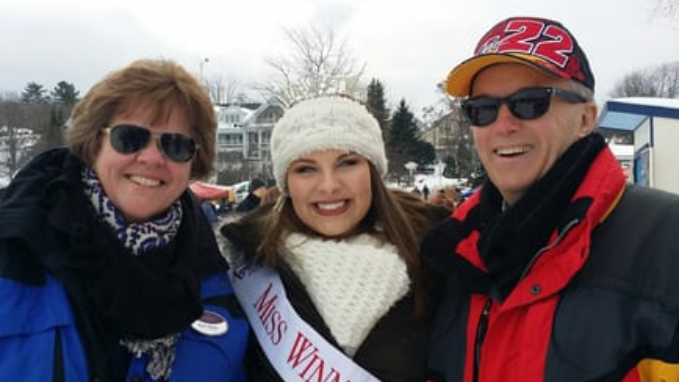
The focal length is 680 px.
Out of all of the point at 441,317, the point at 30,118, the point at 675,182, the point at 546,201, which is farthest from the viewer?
the point at 30,118

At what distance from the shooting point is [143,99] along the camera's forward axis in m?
2.13

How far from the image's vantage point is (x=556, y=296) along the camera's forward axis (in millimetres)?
1869

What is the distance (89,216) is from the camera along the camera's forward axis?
2.00m

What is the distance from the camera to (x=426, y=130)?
62.9m

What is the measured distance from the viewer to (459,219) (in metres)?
2.34

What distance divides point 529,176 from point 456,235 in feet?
1.04

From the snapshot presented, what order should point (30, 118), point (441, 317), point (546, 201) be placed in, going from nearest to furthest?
point (546, 201)
point (441, 317)
point (30, 118)

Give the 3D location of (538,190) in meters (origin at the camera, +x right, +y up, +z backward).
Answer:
(0.57, 0.00, -1.99)

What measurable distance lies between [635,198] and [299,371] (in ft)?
3.94

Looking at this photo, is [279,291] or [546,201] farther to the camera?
[279,291]

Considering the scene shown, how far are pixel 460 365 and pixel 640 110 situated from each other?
5.99 metres

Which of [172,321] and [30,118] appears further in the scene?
[30,118]

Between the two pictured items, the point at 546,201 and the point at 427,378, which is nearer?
the point at 546,201

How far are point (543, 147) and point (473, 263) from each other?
0.40 meters

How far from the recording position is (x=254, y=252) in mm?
2605

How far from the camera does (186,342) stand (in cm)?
209

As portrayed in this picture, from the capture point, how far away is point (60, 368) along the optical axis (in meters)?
1.79

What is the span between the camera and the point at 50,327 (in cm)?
181

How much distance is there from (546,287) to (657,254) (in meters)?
0.28

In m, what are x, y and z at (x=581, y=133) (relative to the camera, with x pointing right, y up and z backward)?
(0.73, 0.17, -2.13)

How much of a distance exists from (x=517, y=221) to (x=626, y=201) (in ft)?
1.00

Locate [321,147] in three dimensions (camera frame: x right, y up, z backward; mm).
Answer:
(-69, 162, -2583)
